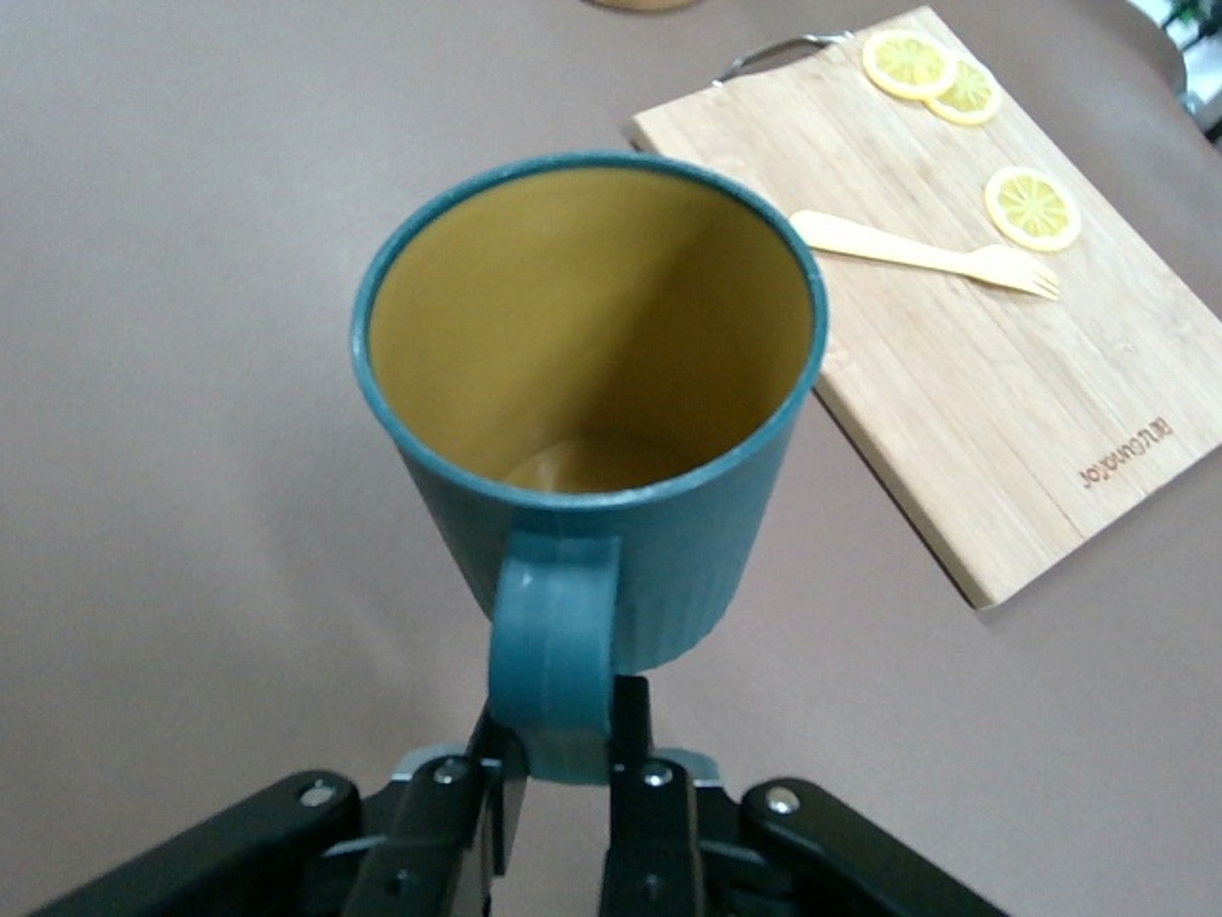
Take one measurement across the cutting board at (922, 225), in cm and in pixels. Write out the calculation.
Actual size ≈ 32.3 cm
Endpoints: (802, 59), (1128, 509)
Apparent size = √((1128 - 802)² + (509 - 59)²) = 556 px
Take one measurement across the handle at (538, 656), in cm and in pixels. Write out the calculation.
Actual size ≈ 1.8 cm
Endpoints: (492, 654), (610, 660)
Apparent size = √((610 - 492)² + (660 - 654)²) = 118 px
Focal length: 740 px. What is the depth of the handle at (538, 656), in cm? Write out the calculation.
Depth = focal length · actual size / apparent size = 740 · 1.8 / 118 = 11.3 cm
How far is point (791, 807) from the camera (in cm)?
10.8
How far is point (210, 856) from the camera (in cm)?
9.6
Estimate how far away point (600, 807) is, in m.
0.308
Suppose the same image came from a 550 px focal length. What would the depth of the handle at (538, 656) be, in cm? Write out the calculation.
Depth = focal length · actual size / apparent size = 550 · 1.8 / 118 = 8.4 cm
